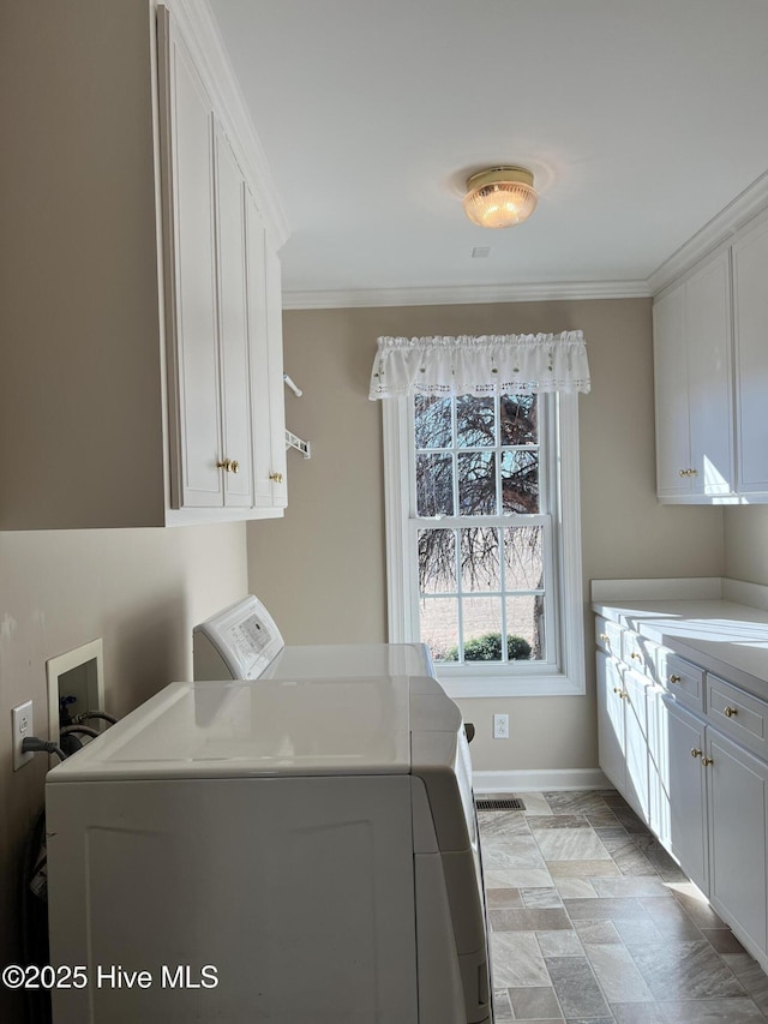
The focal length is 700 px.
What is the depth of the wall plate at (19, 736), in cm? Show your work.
Opposite edges: (22, 703), (24, 765)
True span: about 10.8 cm
Span in pixels = sqrt((24 - 22)^2 + (765 - 703)^2) = 62 px
Distance from the camera = focal length * true span / span in pixels = 700 * 10.8 / 62 = 121.9 cm
